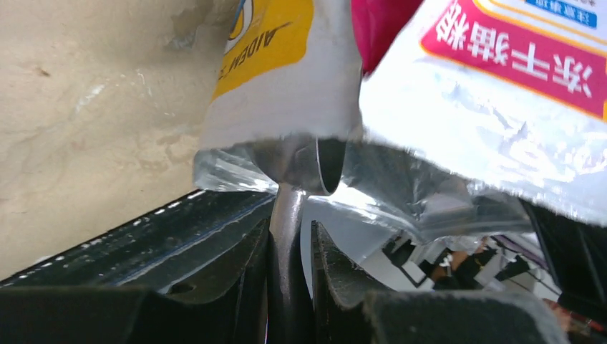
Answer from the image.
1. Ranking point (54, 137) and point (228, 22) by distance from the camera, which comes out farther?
Point (228, 22)
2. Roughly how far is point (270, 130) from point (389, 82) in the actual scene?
4.5 cm
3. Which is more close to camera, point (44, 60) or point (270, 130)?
Point (270, 130)
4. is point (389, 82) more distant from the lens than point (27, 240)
Nope
